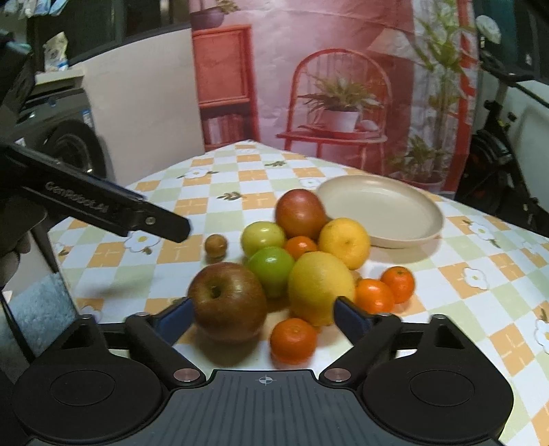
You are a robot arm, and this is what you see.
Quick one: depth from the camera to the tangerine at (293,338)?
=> Maybe 175mm.
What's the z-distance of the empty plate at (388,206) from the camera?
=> Looks like 368mm.
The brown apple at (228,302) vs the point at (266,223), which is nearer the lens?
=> The brown apple at (228,302) is nearer the lens.
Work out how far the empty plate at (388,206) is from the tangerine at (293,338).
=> About 288mm, straight-line.
